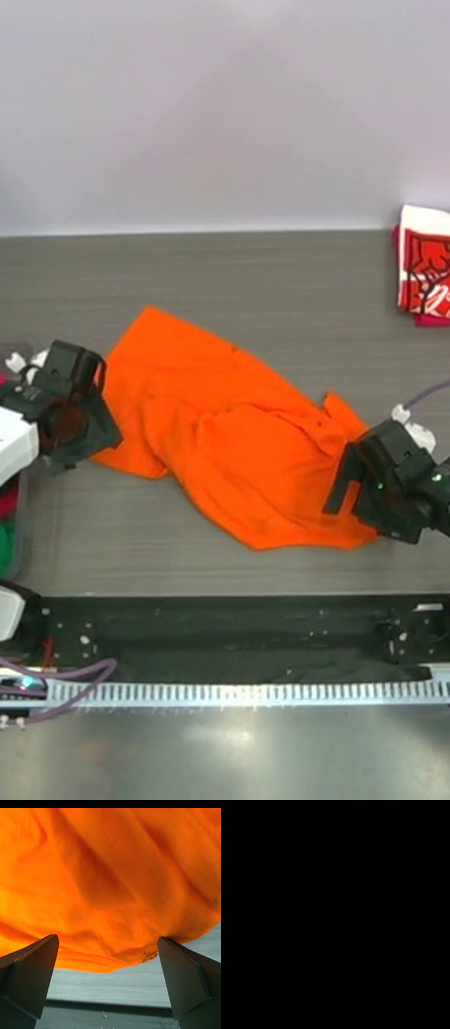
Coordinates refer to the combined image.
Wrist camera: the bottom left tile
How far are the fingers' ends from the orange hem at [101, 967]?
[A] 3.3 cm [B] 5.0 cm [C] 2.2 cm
B
